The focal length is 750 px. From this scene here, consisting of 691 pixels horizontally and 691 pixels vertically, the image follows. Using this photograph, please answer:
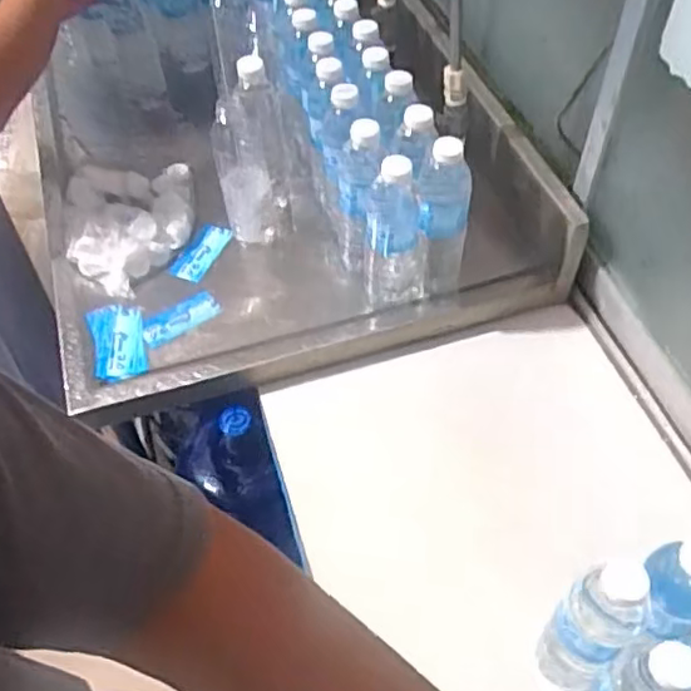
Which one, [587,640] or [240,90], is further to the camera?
[240,90]

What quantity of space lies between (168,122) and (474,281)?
0.53 metres

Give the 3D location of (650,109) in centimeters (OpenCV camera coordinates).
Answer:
(31.2, -24.1, 76.5)

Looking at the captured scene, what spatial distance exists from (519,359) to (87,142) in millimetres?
723

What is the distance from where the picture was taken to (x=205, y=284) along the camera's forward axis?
95.4 cm

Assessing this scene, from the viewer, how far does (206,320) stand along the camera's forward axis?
2.956ft

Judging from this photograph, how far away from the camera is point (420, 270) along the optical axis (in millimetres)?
901

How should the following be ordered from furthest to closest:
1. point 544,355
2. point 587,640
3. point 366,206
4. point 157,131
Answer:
point 157,131, point 544,355, point 366,206, point 587,640

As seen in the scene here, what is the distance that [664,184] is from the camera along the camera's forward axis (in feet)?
2.52

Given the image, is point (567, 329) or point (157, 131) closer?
point (567, 329)

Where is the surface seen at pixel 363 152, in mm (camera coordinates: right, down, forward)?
(20, -219, 847)

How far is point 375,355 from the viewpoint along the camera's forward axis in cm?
91.6

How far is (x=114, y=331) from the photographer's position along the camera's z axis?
2.900ft

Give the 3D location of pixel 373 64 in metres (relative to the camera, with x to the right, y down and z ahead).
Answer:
(0.032, -0.325, 0.864)

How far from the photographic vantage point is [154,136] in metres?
1.12

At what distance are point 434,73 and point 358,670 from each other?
919 mm

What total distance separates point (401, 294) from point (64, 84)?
2.409 ft

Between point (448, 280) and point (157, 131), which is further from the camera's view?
point (157, 131)

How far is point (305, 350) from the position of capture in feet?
2.89

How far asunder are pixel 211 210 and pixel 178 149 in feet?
0.37

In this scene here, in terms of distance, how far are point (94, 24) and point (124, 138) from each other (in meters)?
0.20

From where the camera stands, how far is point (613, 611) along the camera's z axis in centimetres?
60.0

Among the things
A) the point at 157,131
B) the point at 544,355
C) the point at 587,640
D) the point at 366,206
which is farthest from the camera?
the point at 157,131
